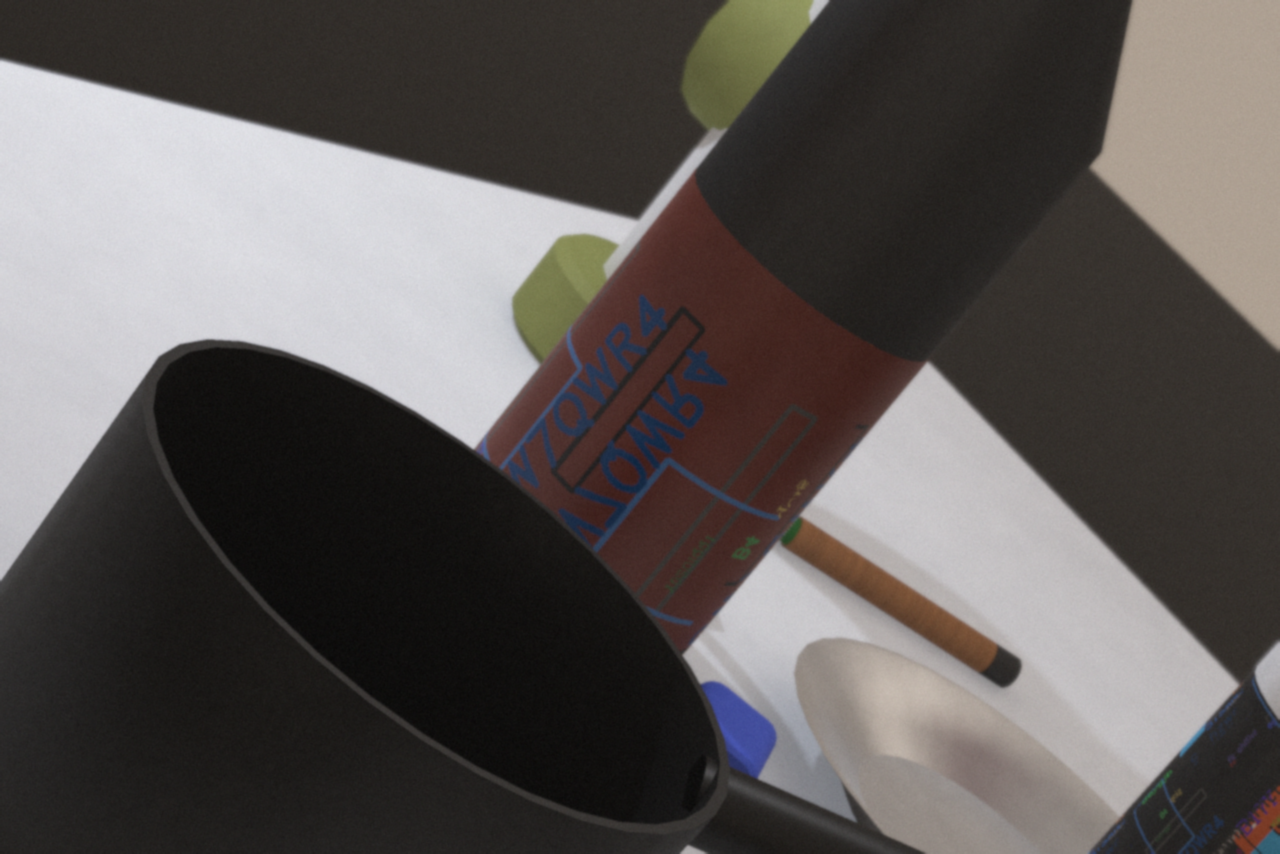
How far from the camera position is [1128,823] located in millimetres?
1039

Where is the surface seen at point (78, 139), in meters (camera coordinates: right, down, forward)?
(-0.188, -0.096, 1.213)

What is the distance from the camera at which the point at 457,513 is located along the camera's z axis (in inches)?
36.96

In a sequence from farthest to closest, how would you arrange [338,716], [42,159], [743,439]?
[42,159] → [743,439] → [338,716]

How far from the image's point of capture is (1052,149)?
100.4cm

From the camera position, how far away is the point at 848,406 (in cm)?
103.5

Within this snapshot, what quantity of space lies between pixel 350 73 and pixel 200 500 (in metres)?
2.87

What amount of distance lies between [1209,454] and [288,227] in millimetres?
3721

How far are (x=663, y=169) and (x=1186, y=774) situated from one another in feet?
10.68

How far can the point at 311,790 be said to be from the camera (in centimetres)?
78.5

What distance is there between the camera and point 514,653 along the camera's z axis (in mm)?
941

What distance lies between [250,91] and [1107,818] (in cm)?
234.4

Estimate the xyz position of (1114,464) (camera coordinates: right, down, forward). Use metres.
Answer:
(0.591, 0.047, 4.514)

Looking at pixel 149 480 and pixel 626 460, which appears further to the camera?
pixel 626 460

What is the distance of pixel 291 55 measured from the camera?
3682 mm

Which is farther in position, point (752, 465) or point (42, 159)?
point (42, 159)

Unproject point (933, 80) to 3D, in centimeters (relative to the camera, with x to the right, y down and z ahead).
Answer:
(8.0, -9.5, 99.3)

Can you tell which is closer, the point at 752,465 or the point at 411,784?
the point at 411,784

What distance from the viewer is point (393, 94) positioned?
12.470 feet

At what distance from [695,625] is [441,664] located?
14.1cm

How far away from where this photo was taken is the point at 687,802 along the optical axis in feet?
2.87

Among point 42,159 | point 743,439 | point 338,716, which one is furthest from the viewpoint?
point 42,159

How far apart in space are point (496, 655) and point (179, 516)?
16.6 cm
